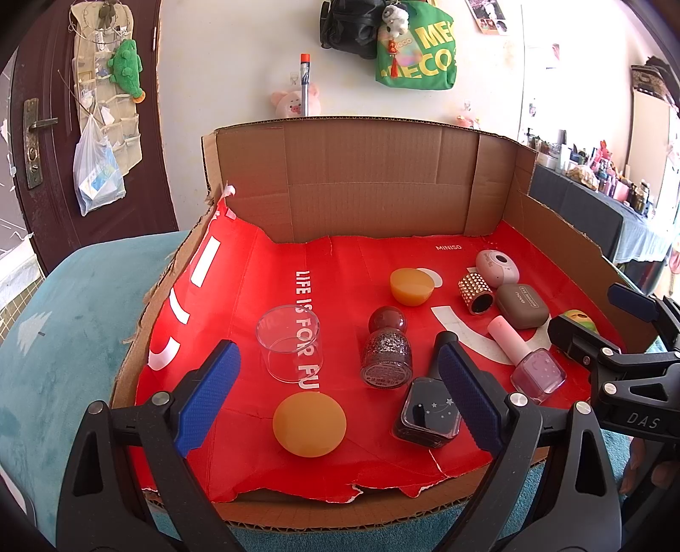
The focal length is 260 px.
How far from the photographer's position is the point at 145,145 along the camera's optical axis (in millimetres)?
801

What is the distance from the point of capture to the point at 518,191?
0.265m

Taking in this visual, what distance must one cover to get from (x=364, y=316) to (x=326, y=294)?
40 mm

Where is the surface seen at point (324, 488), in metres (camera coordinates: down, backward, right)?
(0.100, -0.089, -0.006)

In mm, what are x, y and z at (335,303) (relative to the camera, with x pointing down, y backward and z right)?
(26, -209, -1)

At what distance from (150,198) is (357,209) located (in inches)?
43.29

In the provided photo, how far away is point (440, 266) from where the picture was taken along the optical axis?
0.852 ft

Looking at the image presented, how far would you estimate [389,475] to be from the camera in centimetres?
9.7

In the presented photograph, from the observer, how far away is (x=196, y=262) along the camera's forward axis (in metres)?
0.177

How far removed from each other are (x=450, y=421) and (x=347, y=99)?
3.645 ft

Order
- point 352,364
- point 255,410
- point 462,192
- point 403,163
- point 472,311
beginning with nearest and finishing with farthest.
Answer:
1. point 255,410
2. point 352,364
3. point 472,311
4. point 403,163
5. point 462,192

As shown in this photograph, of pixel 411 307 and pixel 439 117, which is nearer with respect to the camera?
pixel 411 307

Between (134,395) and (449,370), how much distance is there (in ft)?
0.447

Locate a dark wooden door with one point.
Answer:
[38, 140]

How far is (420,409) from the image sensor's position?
0.117 meters

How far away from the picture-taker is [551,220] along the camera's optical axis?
0.709 feet

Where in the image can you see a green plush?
(126, 68)

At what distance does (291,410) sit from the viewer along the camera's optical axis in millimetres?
120

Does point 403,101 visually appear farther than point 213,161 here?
Yes
